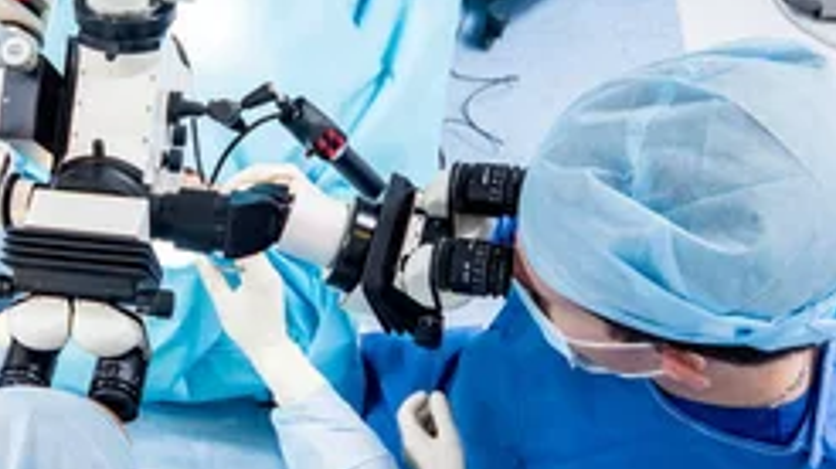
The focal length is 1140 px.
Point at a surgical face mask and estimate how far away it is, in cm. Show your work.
Location: (589, 344)
Opposite edges: (518, 300), (654, 375)
Span in the image = √((654 - 518)² + (375 - 300)²) = 155 px
Real span ≈ 11.3 cm
Depth = focal length × real span / span in the image = 1140 × 11.3 / 155 = 83.1 cm
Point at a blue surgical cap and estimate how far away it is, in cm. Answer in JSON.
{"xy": [732, 205], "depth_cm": 74.0}
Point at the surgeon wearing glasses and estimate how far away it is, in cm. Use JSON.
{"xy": [674, 426], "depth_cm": 84.9}
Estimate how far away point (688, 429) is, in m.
0.84
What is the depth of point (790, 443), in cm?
82.3
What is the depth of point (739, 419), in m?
0.82
